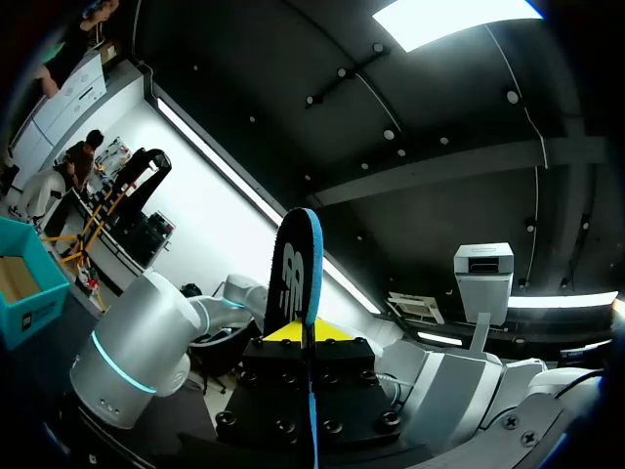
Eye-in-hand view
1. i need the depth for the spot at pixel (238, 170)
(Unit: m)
Roughly 2.719 m from the viewpoint.
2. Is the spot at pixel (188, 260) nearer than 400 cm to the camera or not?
yes
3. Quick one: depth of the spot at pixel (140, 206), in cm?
158.0 cm or so.
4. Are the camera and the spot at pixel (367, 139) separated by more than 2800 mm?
no
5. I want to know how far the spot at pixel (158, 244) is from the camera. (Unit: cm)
I'd say 201.0 cm.
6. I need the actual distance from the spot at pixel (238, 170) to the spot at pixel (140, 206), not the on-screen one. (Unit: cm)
Straight line: 150.4 cm.
